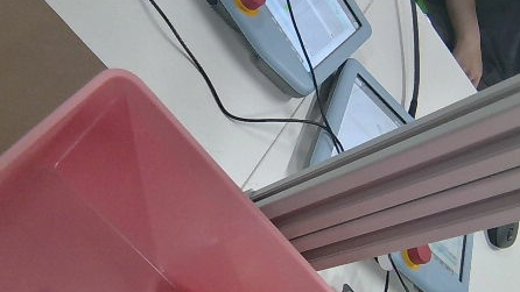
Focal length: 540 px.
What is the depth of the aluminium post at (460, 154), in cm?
27.6
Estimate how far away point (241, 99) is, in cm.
60.1
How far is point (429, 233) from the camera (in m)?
0.300
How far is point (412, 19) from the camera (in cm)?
93.2
